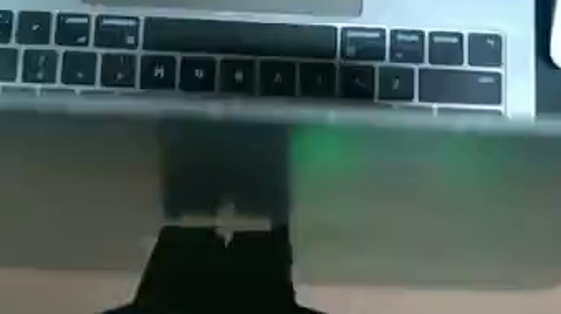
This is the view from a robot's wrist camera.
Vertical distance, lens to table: 36.2 cm
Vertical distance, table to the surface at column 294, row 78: 6.7 cm
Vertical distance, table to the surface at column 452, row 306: 0.0 cm
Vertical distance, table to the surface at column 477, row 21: 5.4 cm
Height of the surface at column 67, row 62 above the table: 6.8 cm
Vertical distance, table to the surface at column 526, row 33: 5.5 cm
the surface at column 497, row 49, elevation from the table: 5.9 cm
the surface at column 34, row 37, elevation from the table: 6.5 cm
